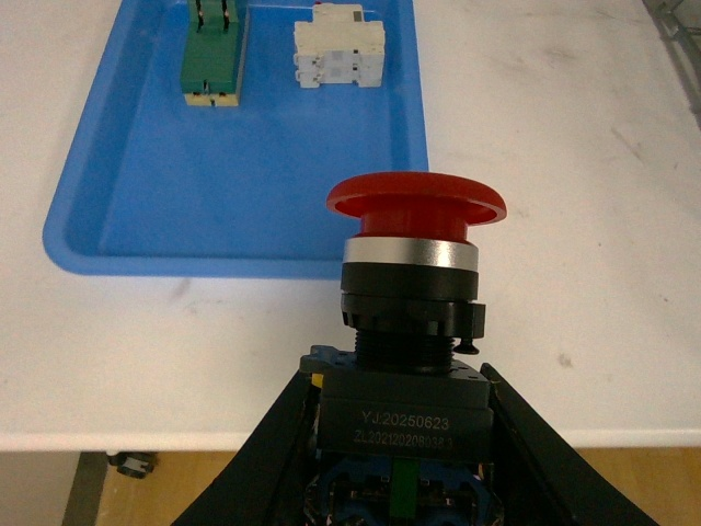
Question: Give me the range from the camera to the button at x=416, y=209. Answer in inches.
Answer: 3.2 in

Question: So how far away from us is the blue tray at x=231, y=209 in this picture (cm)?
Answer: 33.2 cm

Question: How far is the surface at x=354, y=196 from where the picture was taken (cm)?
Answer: 8.3 cm

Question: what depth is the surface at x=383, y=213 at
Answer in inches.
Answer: 3.3 in

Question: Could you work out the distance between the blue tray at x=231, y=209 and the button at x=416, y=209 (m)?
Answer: 0.272 m

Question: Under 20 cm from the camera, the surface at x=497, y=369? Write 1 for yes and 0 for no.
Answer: 0

